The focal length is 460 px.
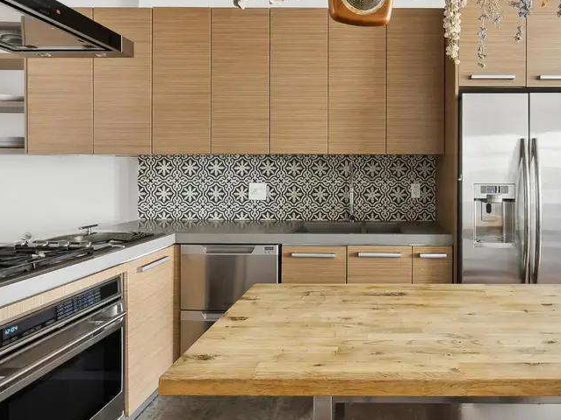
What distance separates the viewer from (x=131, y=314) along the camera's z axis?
2.50m

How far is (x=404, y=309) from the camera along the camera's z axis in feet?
4.42

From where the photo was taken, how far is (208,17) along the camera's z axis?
3.11m

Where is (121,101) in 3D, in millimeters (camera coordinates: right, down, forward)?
(-1072, -750, 3216)

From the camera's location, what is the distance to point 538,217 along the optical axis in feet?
8.28

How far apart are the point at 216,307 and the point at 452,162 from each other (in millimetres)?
1744

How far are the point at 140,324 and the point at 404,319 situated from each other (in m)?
1.74

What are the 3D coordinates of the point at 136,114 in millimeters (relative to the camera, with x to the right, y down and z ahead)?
(-970, -660, 3210)

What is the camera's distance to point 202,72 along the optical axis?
315 cm

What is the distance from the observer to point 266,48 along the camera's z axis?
10.1ft

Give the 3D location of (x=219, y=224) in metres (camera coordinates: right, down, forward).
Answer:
(-0.43, 0.10, 3.38)

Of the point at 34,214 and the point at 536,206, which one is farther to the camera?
the point at 34,214

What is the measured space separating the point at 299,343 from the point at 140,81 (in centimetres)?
260

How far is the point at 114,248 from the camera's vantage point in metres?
2.36

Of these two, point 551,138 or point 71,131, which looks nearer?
point 551,138

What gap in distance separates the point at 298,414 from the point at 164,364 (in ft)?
2.82

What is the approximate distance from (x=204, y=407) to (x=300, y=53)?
7.57 feet

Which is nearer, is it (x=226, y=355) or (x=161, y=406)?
(x=226, y=355)

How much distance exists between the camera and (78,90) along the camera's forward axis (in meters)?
3.24

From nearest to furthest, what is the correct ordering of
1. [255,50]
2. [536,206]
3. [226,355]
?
[226,355], [536,206], [255,50]

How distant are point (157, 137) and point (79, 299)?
143 cm

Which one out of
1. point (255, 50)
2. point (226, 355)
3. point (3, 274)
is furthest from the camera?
point (255, 50)

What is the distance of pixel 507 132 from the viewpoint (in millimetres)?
2559
